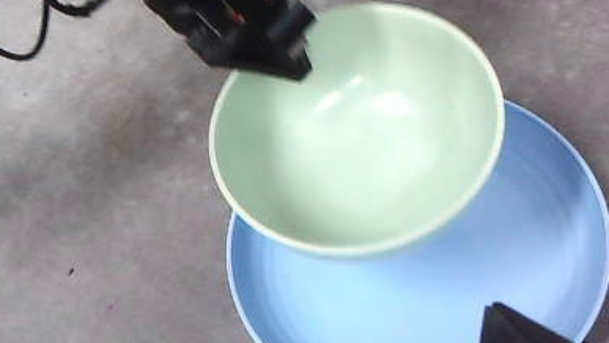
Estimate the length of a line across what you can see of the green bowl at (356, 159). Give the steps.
True size ~ 13.9 cm
Edges: (241, 215), (482, 52)
Size in the image = sqrt((482 - 241)**2 + (215 - 52)**2) = 291 px
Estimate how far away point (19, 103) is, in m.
0.587
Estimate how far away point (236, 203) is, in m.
0.351
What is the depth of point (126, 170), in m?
0.508
